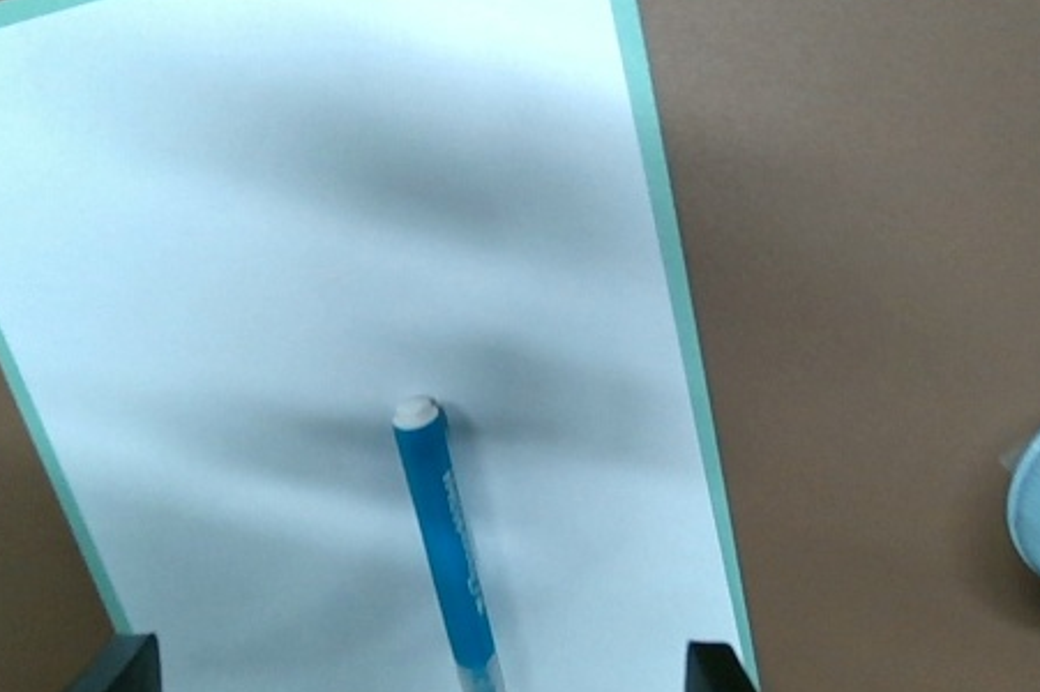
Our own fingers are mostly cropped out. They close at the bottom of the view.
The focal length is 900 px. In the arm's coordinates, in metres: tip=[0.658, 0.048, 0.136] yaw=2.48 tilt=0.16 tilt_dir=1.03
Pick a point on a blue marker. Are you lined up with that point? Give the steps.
Blue marker: at (420, 425)
Where the gripper would land: (443, 413)
Error right in the image ≈ -0.007 m
Error up in the image ≈ -0.002 m
Image right, in the arm's axes = (cos(yaw), sin(yaw)) = (cos(2.48), sin(2.48)) = (-0.789, 0.614)
Image up, in the arm's axes = (-sin(yaw), cos(yaw)) = (-0.614, -0.789)
Move = error right × image right + error up × image up = -0.007 × (-0.789, 0.614) + (-0.002) × (-0.614, -0.789) = (0.007, -0.003) m
Goal = tip + move = (0.658, 0.048) + (0.007, -0.003) = (0.665, 0.045) m
Length of the move = √(0.007² + (-0.003)²) = 0.008 m
Lined up (within 0.02 m)? 0.008 < 0.02, so yes
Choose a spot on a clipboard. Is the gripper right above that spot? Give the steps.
Clipboard: at (277, 183)
Where the gripper would land: (443, 413)
Error right in the image ≈ -0.050 m
Error up in the image ≈ 0.074 m
Image right, in the arm's axes = (cos(yaw), sin(yaw)) = (cos(2.48), sin(2.48)) = (-0.789, 0.614)
Image up, in the arm's axes = (-sin(yaw), cos(yaw)) = (-0.614, -0.789)
Move = error right × image right + error up × image up = -0.050 × (-0.789, 0.614) + 0.074 × (-0.614, -0.789) = (-0.006, -0.089) m
Goal = tip + move = (0.658, 0.048) + (-0.006, -0.089) = (0.652, -0.041) m
Length of the move = √((-0.006)² + (-0.089)²) = 0.089 m
Lined up (within 0.02 m)? 0.089 ≥ 0.02, so no
